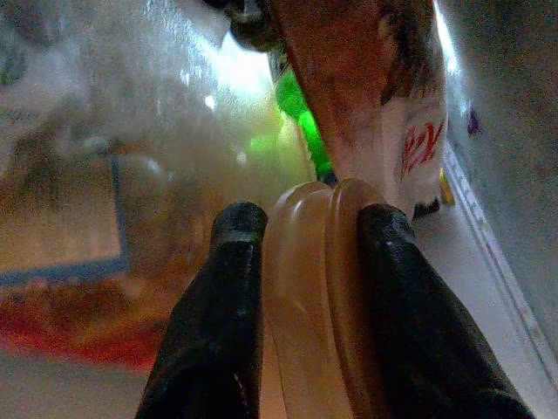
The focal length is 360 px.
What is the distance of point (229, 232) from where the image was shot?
8.3 cm

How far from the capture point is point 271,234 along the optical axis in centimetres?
8.7

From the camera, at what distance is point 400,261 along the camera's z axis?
6.8 cm

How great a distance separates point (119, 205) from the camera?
195 millimetres

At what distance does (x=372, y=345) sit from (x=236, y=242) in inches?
1.36

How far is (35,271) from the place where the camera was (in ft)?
0.630

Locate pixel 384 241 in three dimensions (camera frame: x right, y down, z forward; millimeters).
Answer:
(21, 7, 74)

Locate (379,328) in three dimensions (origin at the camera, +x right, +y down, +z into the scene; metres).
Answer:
(0.018, 0.023, 0.067)

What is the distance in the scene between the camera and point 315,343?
7.1 cm

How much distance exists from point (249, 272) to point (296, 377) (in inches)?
1.02

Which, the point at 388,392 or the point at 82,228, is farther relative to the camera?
the point at 82,228

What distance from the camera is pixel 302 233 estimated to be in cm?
8.4

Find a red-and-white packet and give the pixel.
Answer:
(410, 131)

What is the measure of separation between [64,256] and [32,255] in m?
0.015

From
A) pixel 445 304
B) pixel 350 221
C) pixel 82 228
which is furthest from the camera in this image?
pixel 82 228

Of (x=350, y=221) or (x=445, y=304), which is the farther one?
(x=350, y=221)

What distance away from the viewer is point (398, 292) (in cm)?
6.3
